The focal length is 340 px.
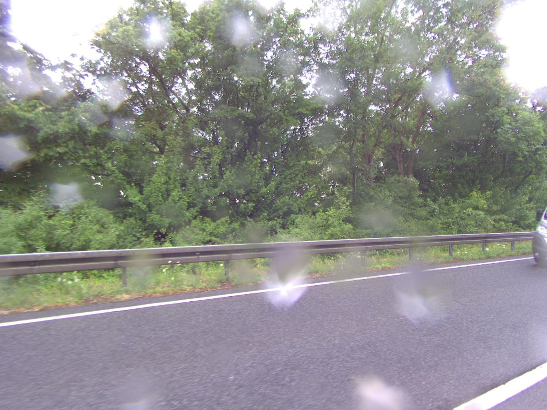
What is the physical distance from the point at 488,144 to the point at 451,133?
399 cm

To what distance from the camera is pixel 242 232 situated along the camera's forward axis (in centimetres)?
1090

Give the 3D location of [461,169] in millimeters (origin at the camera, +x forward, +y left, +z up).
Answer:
(18875, -10156, 1820)

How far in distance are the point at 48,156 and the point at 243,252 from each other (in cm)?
711

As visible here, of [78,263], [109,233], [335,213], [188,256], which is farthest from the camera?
[335,213]

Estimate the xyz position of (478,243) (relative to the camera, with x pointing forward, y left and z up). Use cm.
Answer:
(1234, -725, -130)

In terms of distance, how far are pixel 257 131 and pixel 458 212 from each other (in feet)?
32.3

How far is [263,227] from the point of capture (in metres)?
11.1

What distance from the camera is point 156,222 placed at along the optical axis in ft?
28.7

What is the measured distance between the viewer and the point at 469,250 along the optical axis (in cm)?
1183

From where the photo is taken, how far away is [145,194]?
9501 millimetres

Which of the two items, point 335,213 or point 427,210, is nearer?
point 335,213

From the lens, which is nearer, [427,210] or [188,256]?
[188,256]

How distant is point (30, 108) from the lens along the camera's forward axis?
785 centimetres

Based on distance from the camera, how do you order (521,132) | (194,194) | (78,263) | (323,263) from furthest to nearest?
(521,132)
(194,194)
(323,263)
(78,263)

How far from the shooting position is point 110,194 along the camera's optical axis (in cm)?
1225

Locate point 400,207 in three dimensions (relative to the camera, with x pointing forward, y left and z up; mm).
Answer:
(14933, -5473, -125)

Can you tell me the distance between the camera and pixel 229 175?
10.0 metres

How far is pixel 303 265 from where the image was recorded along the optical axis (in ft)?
25.1

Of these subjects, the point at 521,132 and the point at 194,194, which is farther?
the point at 521,132

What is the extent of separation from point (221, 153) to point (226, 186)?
1067 millimetres

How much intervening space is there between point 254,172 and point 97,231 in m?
5.33

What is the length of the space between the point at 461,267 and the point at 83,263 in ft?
28.6
